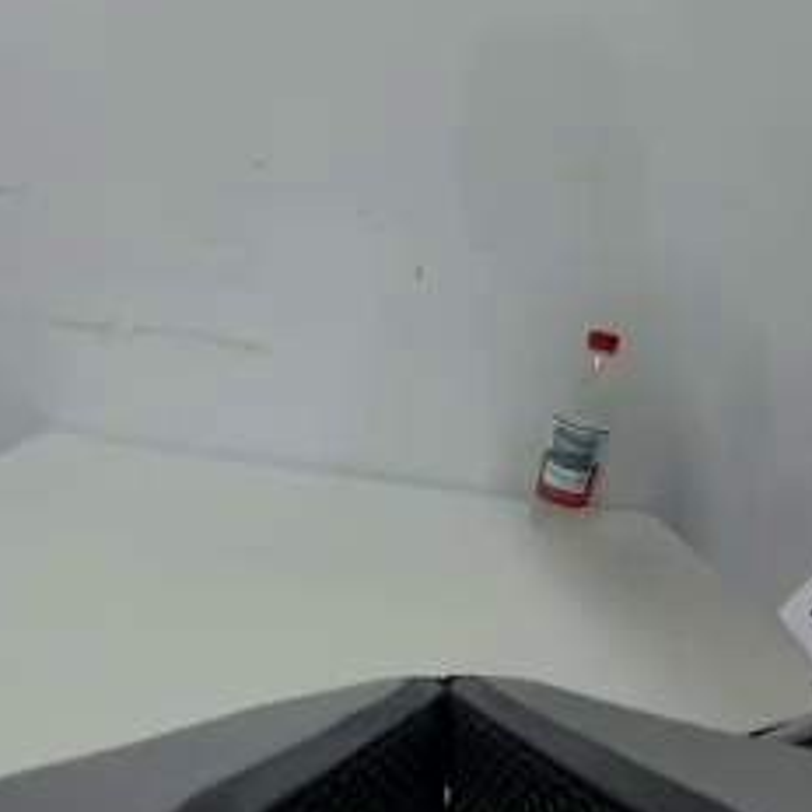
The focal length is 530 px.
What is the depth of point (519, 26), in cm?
56.7
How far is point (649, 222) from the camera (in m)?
0.634
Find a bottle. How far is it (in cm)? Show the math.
Location: (586, 421)
Edge pixels: (560, 506), (609, 334)
Apparent size = sqrt((609 - 560)^2 + (506 - 334)^2) = 179 px
Real size: about 19.8 cm
Depth = focal length * real size / apparent size = 530 * 19.8 / 179 = 58.6 cm
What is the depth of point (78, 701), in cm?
24.5
